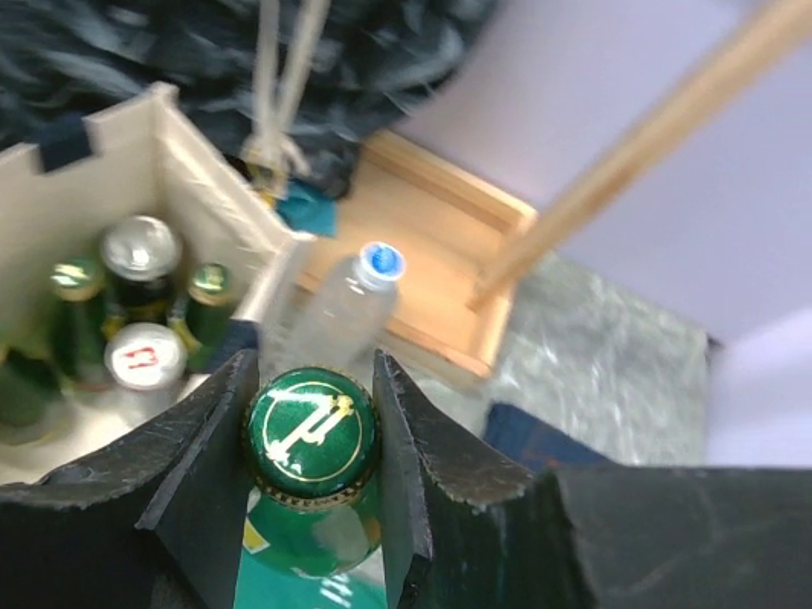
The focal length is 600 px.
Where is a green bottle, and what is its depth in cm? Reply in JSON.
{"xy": [312, 432], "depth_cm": 11.4}
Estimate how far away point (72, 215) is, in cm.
41.8
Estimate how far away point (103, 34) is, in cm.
39.0
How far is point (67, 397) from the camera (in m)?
0.53
